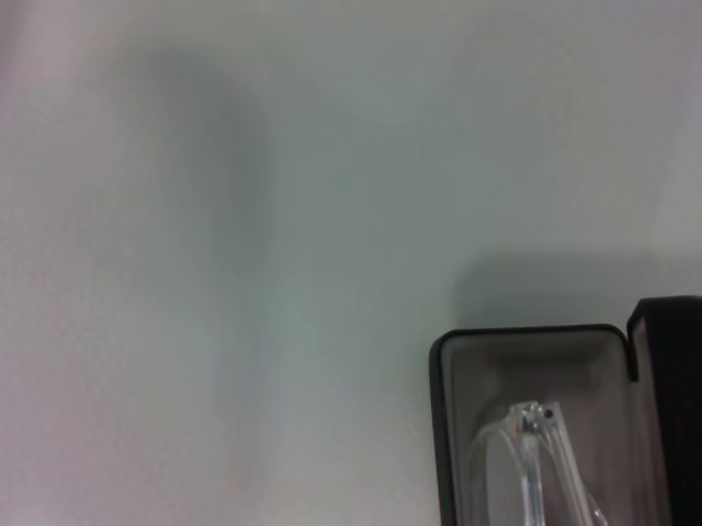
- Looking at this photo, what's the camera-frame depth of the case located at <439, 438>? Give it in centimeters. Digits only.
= 22.9
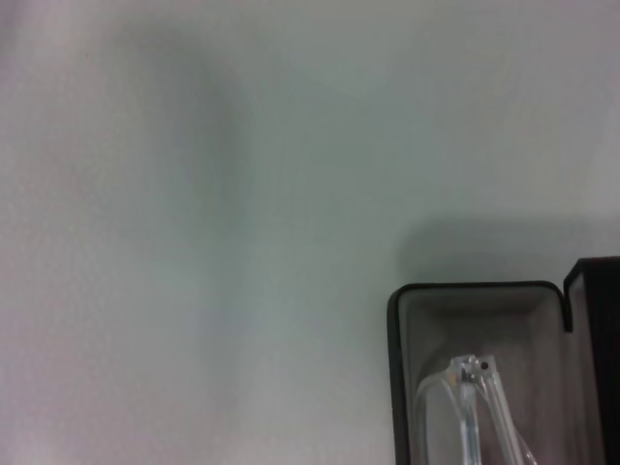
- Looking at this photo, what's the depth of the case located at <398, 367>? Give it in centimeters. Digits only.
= 22.6
